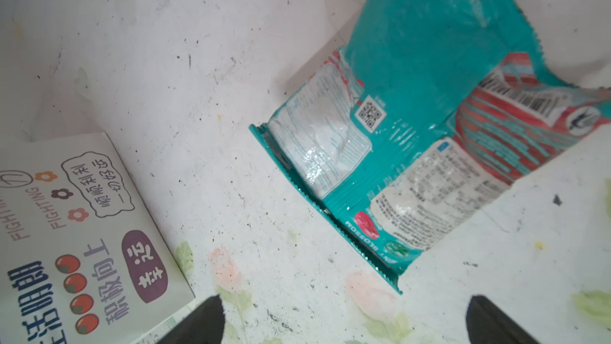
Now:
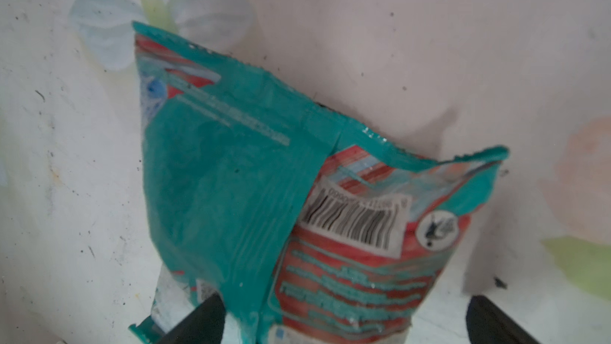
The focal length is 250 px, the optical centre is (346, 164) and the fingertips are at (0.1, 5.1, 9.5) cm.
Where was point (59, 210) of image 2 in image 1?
[173, 10]
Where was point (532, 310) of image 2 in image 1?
[568, 226]
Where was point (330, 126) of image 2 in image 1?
[516, 30]
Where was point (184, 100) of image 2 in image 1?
out of view
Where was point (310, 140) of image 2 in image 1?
[498, 34]
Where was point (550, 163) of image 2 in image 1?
out of view
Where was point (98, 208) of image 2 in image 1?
[221, 23]
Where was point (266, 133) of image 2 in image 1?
[476, 11]
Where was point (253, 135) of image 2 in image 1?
[466, 7]
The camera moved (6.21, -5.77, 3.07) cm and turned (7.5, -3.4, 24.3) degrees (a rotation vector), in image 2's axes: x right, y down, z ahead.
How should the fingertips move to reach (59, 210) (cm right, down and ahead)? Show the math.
Same point in image 1: (173, 10)
Lens distortion: small
With the camera's turn undone = (173, 10) rotated by (-7.5, 3.4, -24.3) degrees = (165, 128)
Shift in x = 165 - 59 = 106 px
Pixels from centre = 165 - 346 = -181 px
Depth = (focal length * move right - pixels from centre * move ahead) / shift = (250 * 6.21 - (-181) * 3.07) / 106 = (1552.5 - (-555.67)) / 106 = 2108.17 / 106 = 19.9 cm
Right of the camera ≈ -22.9 cm
Down from the camera ≈ 3.4 cm
From the fingertips = (right, down, depth) - fingertips = (-22.9, 3.4, 19.9) - (0.1, 5.1, 9.5) = (-23.0, -1.7, 10.4) cm
Would the fingertips close on that exact spot? no
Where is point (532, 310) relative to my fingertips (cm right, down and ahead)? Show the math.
Same point in image 1: (568, 226)
Lens distortion: small
With the camera's turn undone = (568, 226) rotated by (-7.5, 3.4, -24.3) degrees = (613, 156)
Shift in y = 156 - 310 = -154 px
Pixels from centre = 156 - 164 = -8 px
Depth = (focal length * move down - pixels from centre * move ahead) / shift = (250 * (-5.77) - (-8) * 3.07) / (-154) = (-1442.5 - (-24.56)) / (-154) = -1417.94 / (-154) = 9.2 cm
Right of the camera ≈ 6.9 cm
Down from the camera ≈ 5.0 cm
From the fingertips = (right, down, depth) - fingertips = (6.9, 5.0, 9.2) - (0.1, 5.1, 9.5) = (6.8, -0.1, -0.3) cm
Would the fingertips close on that exact spot? no
